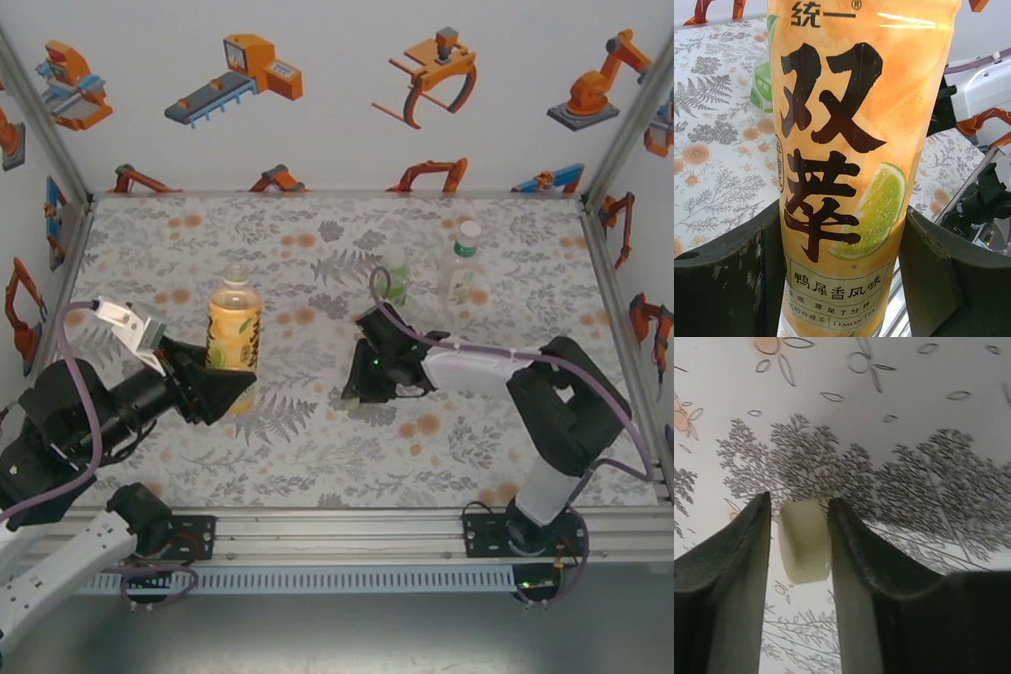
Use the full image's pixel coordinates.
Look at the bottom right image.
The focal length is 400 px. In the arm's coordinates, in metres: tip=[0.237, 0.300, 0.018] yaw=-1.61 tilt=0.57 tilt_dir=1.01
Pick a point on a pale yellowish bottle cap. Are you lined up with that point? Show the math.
Pale yellowish bottle cap: at (803, 541)
Spot straight below the gripper: (804, 498)
Gap right in the picture: about 0.005 m
Gap up in the picture: about -0.012 m
Picture right, in the arm's axes = (cos(yaw), sin(yaw)) = (cos(-1.61), sin(-1.61)) = (-0.039, -0.999)
Picture up, in the arm's axes = (-sin(yaw), cos(yaw)) = (0.999, -0.039)
Move = gap right * picture right + gap up * picture up = 0.005 * (-0.039, -0.999) + (-0.012) * (0.999, -0.039) = (-0.012, -0.005) m
Goal = tip + move = (0.237, 0.300) + (-0.012, -0.005) = (0.225, 0.295) m
Distance to move = sqrt((-0.012)^2 + (-0.005)^2) = 0.013 m
Lined up (within 0.02 m)? 0.013 < 0.02, so yes
